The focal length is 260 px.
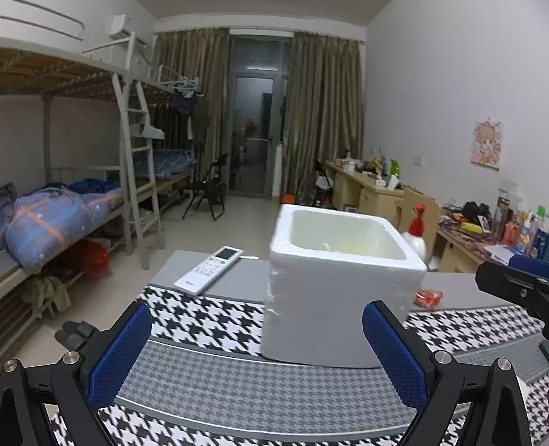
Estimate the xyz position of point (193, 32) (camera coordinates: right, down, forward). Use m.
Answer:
(-1.190, -3.009, 3.030)

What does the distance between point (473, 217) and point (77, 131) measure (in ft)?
11.254

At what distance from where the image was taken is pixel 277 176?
12.885 feet

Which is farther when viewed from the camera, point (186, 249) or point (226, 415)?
point (186, 249)

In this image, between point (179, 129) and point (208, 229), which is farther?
point (179, 129)

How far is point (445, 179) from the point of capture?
166.7cm

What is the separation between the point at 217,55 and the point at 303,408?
410.5 centimetres

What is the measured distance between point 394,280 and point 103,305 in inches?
63.81

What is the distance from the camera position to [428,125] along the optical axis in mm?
1876

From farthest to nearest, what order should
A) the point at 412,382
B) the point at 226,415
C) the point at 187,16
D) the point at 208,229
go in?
the point at 187,16 → the point at 208,229 → the point at 226,415 → the point at 412,382

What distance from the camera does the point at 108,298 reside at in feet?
4.386

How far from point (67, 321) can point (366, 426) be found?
5.065 feet

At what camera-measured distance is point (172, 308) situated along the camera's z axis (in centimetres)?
36.7

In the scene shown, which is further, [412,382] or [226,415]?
[226,415]

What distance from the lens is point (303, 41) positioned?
3143mm

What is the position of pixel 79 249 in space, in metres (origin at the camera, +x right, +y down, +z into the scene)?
(-1.319, 0.175, 1.355)

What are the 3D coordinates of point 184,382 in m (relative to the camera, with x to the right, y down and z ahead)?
(-0.102, 0.186, 0.243)

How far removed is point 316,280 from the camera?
0.250 meters

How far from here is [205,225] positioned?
9.088ft

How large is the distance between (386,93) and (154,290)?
3299mm

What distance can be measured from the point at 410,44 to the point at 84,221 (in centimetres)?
322.0

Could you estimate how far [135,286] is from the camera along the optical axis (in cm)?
152.9

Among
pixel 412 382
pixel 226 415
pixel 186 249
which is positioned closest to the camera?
pixel 412 382
